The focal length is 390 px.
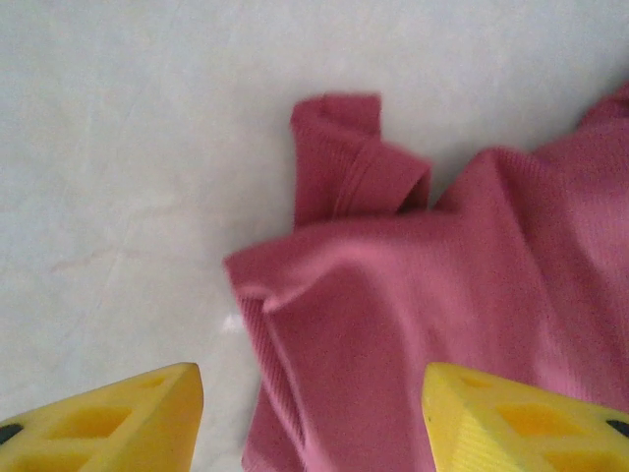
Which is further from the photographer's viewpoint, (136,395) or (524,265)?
(524,265)

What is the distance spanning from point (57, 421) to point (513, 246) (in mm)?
134

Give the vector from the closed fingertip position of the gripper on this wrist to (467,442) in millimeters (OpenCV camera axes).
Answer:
(28, 2, -23)

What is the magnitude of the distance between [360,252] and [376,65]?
0.067 metres

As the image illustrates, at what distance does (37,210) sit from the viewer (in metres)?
0.141

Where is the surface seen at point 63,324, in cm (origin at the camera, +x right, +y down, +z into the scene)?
(-10.0, 3.5, 15.5)

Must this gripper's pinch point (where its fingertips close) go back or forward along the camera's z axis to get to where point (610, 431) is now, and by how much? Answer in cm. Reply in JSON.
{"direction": "back", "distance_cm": 3.2}

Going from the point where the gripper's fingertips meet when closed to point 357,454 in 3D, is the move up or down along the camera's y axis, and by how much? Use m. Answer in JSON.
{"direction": "down", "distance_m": 0.048}

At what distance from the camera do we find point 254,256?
0.129 meters

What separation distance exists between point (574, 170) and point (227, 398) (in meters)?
0.163

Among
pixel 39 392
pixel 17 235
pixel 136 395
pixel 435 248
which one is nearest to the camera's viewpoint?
pixel 136 395

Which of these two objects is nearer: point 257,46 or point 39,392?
point 257,46

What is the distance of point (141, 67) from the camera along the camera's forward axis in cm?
13.0

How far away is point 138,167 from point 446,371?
0.396 feet

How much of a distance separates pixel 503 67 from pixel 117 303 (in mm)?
174

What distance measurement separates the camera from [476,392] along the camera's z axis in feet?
0.240

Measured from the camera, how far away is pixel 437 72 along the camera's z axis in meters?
0.138

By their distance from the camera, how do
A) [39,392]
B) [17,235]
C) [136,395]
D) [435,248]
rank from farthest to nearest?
[39,392]
[17,235]
[435,248]
[136,395]

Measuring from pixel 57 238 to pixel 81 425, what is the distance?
0.323 feet

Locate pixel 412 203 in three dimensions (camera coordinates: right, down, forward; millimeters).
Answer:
(35, -12, 130)

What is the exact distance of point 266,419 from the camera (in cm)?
16.5

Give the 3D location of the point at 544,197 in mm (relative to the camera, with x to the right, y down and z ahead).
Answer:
(80, -14, 130)

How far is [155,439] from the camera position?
68 millimetres

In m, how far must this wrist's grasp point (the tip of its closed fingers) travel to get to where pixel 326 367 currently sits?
0.050

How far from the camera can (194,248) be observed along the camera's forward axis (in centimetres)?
15.0

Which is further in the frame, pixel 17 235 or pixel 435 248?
pixel 17 235

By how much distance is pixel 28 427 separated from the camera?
6.3cm
